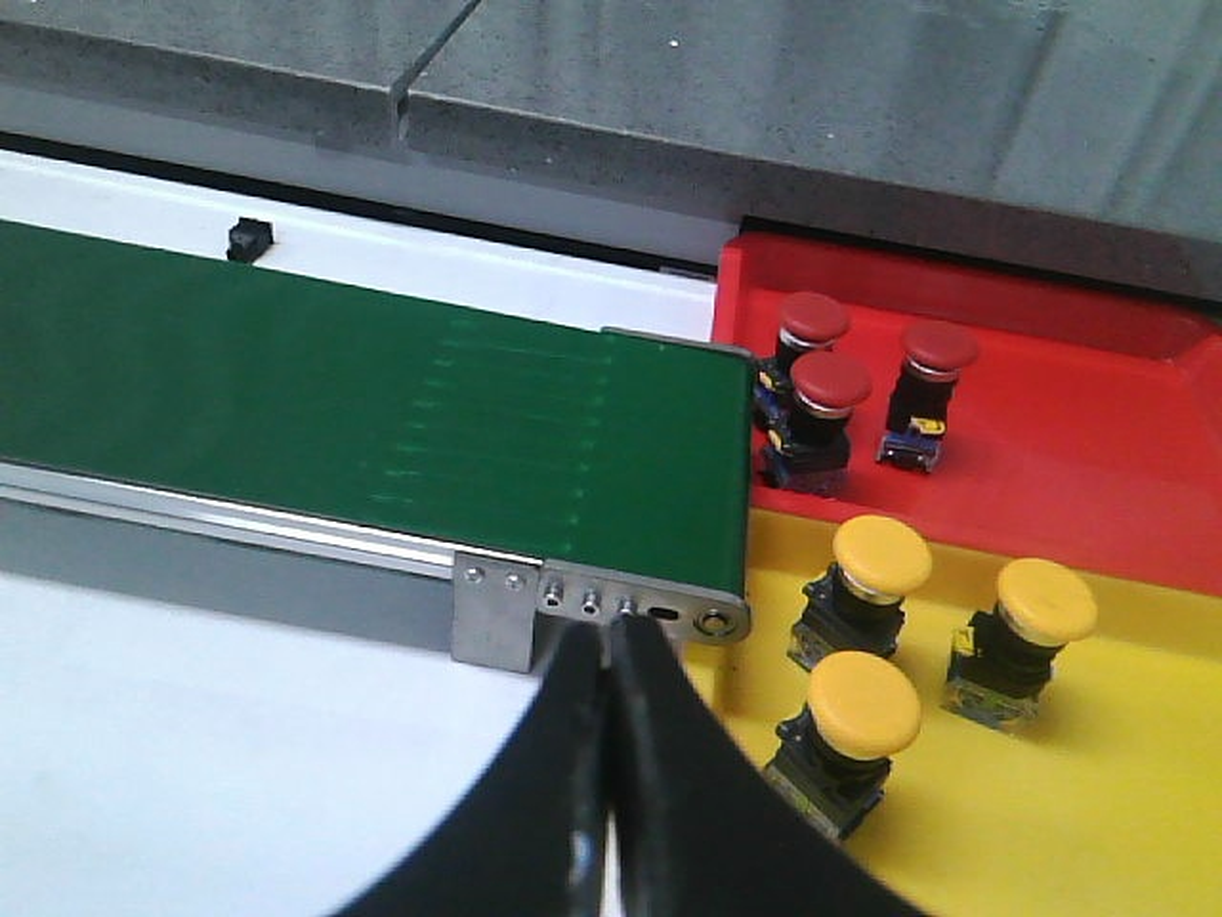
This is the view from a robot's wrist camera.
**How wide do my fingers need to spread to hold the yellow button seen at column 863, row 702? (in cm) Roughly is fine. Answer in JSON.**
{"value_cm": 4}

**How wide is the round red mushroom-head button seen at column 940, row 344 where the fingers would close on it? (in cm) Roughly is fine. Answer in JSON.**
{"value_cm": 4}

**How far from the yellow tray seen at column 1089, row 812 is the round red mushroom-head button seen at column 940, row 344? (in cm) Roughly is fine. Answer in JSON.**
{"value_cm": 22}

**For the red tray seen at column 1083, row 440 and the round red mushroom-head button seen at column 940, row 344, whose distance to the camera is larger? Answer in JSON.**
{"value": "red tray"}

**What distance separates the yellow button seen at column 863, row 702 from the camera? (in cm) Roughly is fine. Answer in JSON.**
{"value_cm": 31}

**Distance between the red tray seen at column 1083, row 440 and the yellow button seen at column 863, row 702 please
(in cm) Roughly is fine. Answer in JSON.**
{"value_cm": 32}

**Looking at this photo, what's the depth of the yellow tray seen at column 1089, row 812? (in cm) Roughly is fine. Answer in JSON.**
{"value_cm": 37}

